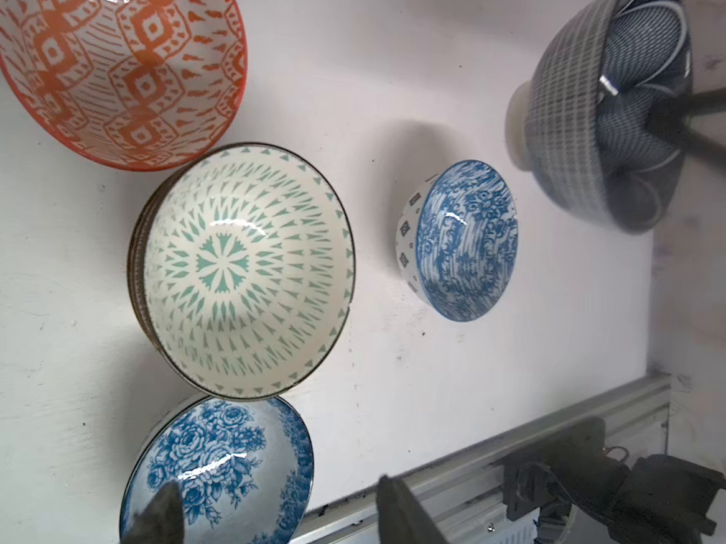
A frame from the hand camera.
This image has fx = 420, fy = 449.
Of the spot at pixel x=203, y=118 and the spot at pixel x=665, y=395, the camera is closer to the spot at pixel x=203, y=118.
A string stretched from the spot at pixel x=224, y=226 to the spot at pixel x=439, y=156 would measure 23.4 centimeters.
As the crow flies, the spot at pixel x=232, y=248 to the spot at pixel x=203, y=118 is 7.1 centimeters.
Along the optical axis, the spot at pixel x=629, y=378 is offset behind the spot at pixel x=224, y=226 by 46.0 centimeters.
The straight-line distance between the spot at pixel x=629, y=378 and the spot at pixel x=665, y=395 is 13.4 centimeters.
The spot at pixel x=439, y=156 has a depth from the camera of 40.0 centimeters.
Between the spot at pixel x=148, y=278 and the spot at pixel x=232, y=248, the one lying at greater depth is the spot at pixel x=232, y=248.
